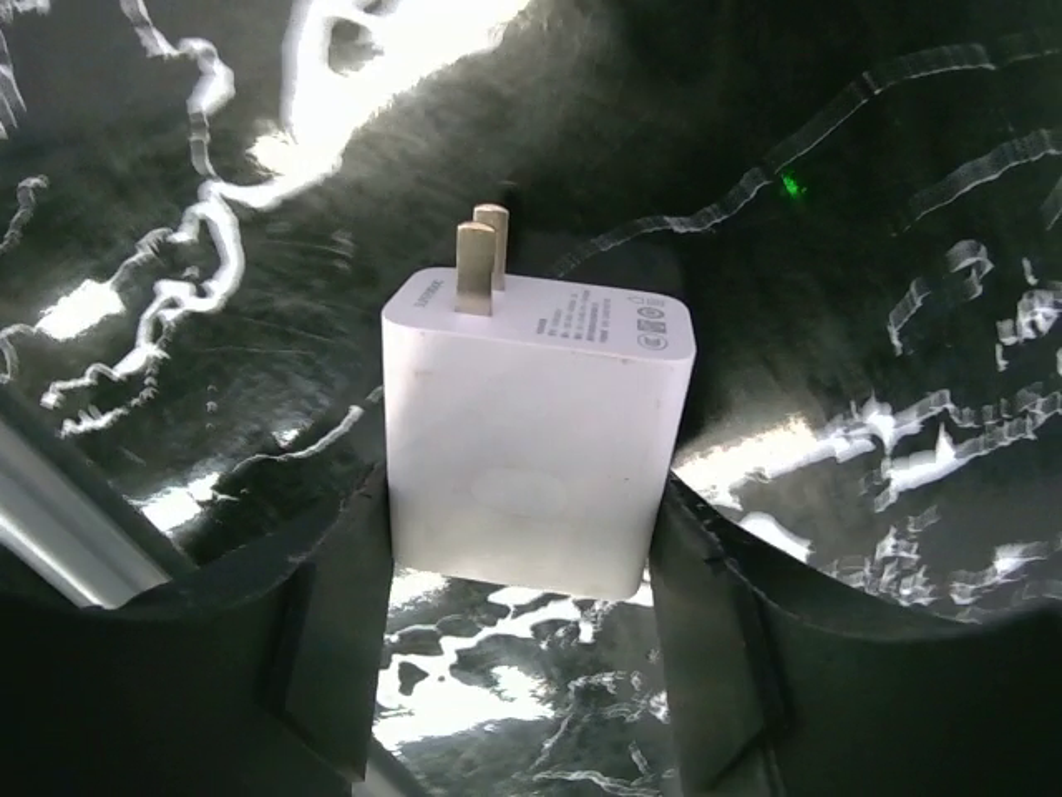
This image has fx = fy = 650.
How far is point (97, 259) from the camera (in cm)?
14.4
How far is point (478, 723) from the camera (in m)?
0.211
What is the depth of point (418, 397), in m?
0.115
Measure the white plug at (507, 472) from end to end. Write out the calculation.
Physical size ≈ 6.2 cm
Edge pixels: (483, 580), (550, 282)
Apparent size = √((550 - 483)² + (580 - 282)²) = 305 px
